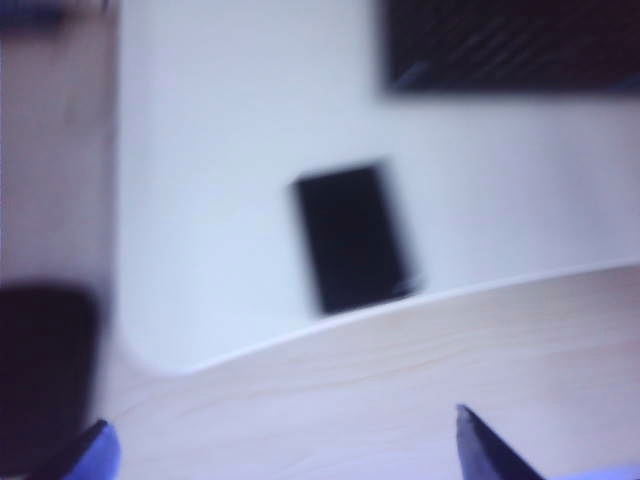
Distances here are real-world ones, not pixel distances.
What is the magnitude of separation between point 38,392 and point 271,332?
19.0 cm

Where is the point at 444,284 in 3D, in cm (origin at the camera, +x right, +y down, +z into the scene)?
(9.4, 3.5, 36.8)

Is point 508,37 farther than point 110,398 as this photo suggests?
Yes

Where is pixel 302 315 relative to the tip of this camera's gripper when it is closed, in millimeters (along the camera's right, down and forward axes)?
(-11, 20, 261)

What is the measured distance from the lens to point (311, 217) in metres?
0.38

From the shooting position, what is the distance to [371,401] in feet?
1.28

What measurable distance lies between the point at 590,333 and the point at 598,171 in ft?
0.48

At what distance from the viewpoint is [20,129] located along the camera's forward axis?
0.47 meters

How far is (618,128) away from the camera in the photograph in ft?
1.39

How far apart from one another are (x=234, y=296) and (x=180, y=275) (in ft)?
0.15

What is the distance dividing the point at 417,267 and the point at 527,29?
10.07 inches

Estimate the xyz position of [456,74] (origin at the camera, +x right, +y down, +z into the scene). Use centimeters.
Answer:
(11.6, -15.2, 41.4)

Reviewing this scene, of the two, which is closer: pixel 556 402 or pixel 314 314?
pixel 314 314

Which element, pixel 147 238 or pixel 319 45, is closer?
pixel 147 238

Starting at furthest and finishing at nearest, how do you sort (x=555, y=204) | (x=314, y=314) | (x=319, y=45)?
(x=319, y=45) > (x=555, y=204) > (x=314, y=314)

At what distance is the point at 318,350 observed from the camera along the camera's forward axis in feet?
1.33

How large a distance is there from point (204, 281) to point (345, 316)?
0.380ft

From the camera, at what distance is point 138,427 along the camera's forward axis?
37.7 cm

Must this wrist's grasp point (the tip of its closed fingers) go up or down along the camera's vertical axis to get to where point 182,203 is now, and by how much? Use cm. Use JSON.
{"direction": "up", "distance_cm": 7.0}

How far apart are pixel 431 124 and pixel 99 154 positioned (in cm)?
33.1

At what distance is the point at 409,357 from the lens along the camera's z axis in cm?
40.5

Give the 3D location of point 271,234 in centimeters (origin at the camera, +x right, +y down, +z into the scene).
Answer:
(-4.8, -0.6, 37.7)

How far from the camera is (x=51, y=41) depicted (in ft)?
1.67

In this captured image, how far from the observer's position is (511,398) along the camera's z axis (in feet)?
1.30

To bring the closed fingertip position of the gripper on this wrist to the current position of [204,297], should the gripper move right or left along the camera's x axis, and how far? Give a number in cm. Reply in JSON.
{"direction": "left", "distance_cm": 8.8}

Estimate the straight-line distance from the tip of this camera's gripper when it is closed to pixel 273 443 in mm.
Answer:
313

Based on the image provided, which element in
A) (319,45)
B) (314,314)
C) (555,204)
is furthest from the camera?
(319,45)
